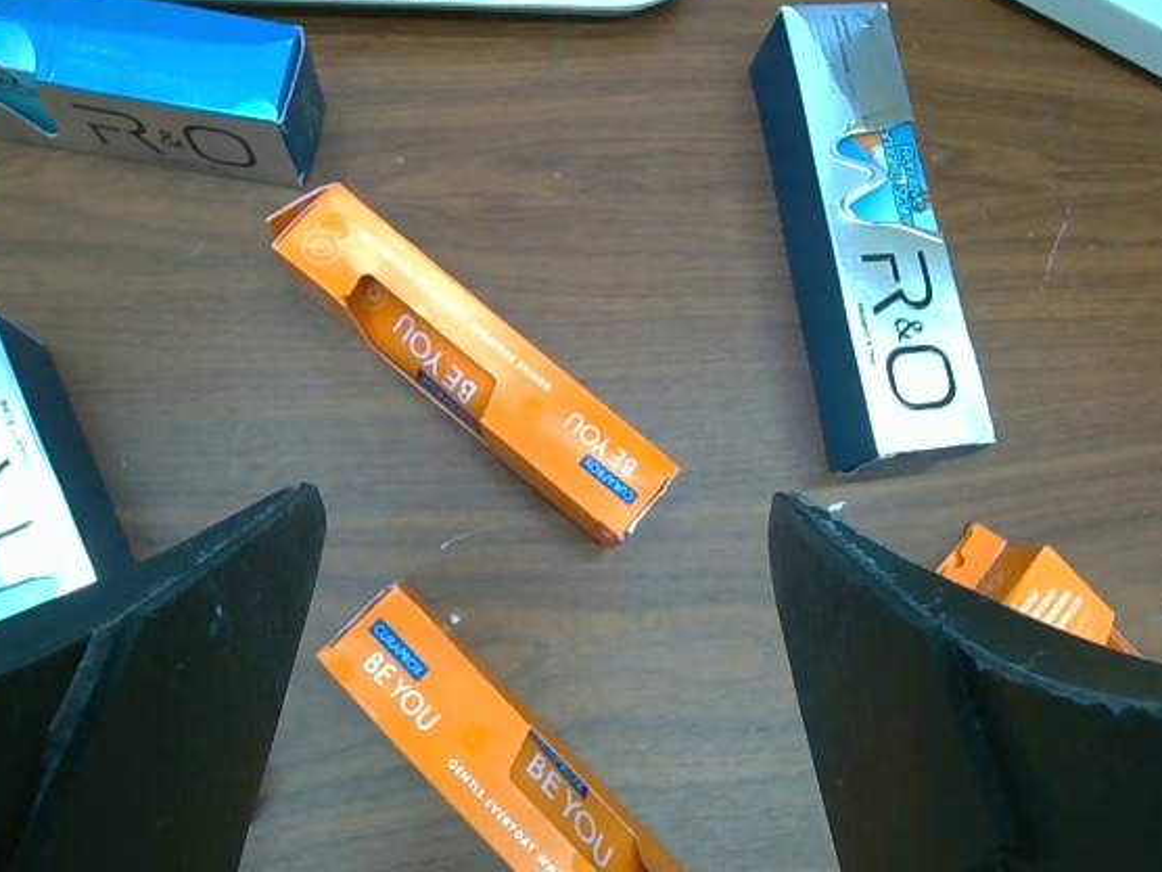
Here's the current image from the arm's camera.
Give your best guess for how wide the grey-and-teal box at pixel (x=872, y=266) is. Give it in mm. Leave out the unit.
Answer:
58
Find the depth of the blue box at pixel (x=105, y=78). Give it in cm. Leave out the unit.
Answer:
27.7
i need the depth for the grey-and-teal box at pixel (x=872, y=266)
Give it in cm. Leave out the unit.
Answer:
30.3
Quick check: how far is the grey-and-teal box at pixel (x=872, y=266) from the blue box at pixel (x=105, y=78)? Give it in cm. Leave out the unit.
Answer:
28.0
